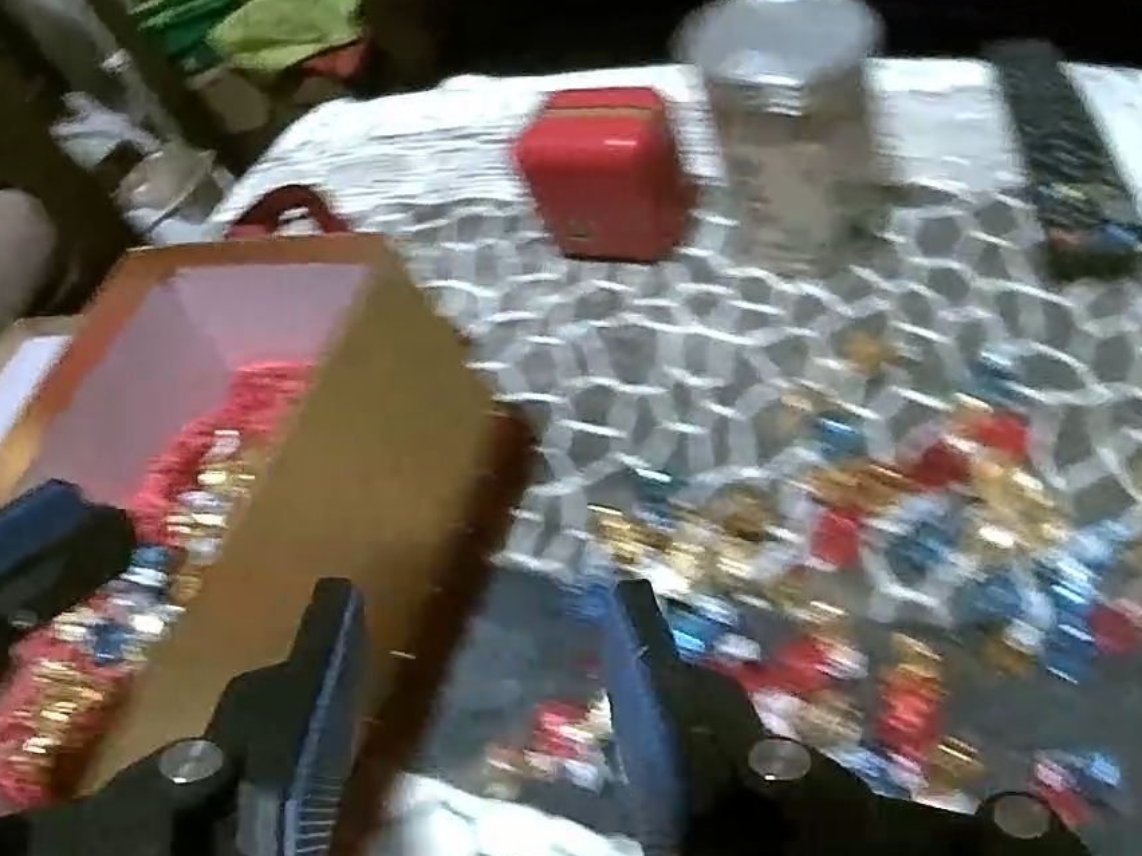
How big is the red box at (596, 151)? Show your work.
True span ≈ 9.1 cm
Edges: (575, 90), (636, 260)
Span in pixels = √((636 − 575)² + (260 − 90)²) = 181 px
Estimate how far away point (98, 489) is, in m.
0.344
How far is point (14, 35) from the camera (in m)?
1.393
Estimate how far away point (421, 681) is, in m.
0.299
